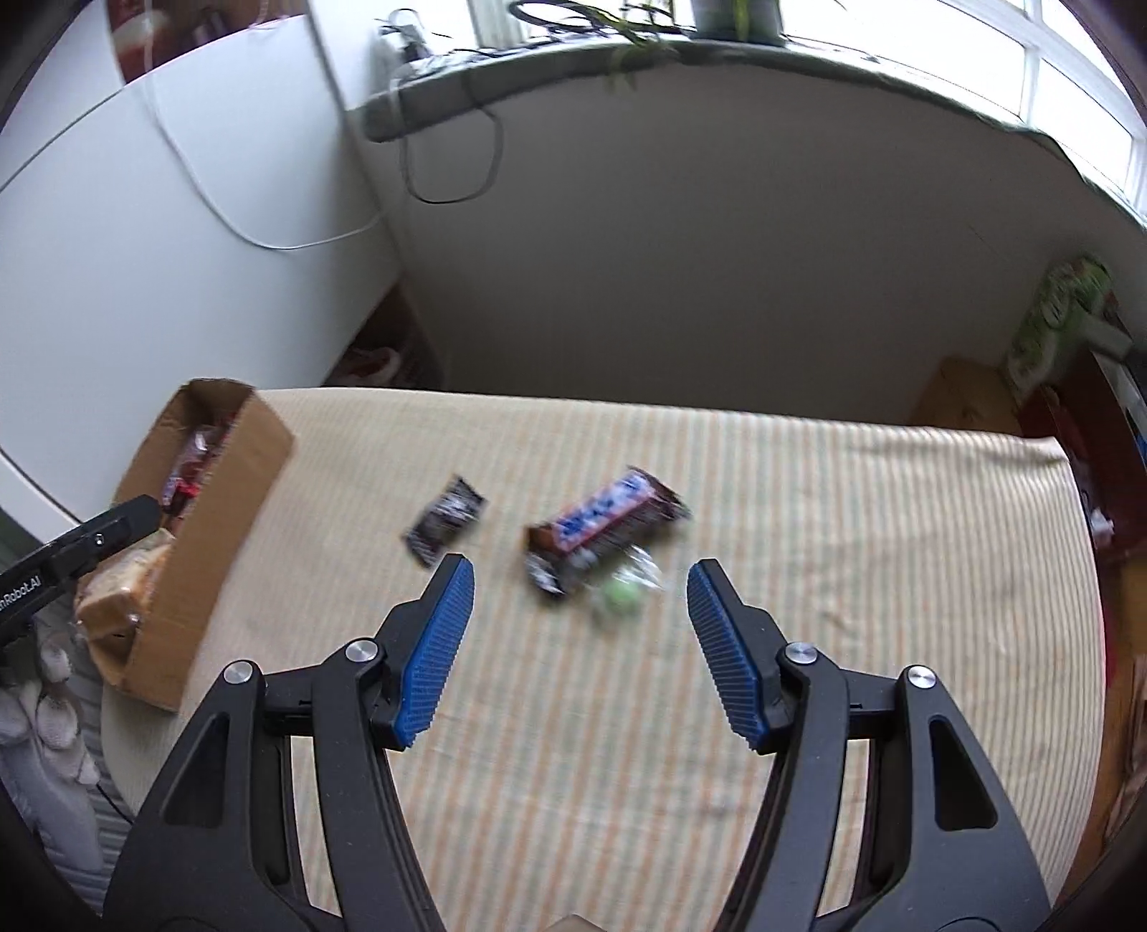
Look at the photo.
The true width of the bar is 3 cm.
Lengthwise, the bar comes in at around 8 cm.
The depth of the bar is 21 cm.
